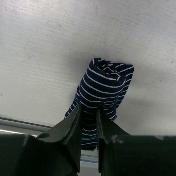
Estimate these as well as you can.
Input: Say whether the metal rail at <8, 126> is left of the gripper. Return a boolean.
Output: true
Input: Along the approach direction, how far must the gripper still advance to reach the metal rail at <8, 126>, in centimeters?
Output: around 2.0 centimeters
